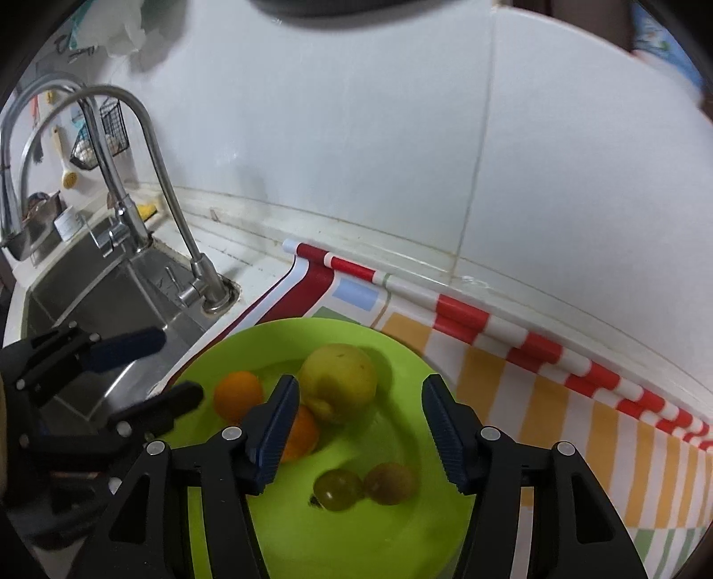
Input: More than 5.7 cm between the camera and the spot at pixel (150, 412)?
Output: yes
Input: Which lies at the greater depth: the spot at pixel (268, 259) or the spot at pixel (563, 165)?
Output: The spot at pixel (268, 259), it's more distant.
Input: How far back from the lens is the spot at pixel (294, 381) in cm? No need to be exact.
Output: Looks like 11 cm.
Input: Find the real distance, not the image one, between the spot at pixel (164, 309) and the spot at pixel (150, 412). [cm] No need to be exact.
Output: I'd say 24 cm.
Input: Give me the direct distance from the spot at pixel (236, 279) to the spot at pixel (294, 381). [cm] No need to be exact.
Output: It's about 21 cm.
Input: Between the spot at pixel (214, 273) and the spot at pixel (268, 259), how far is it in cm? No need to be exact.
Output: Around 7 cm.
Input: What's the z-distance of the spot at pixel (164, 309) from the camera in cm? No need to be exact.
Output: I'd estimate 28 cm.
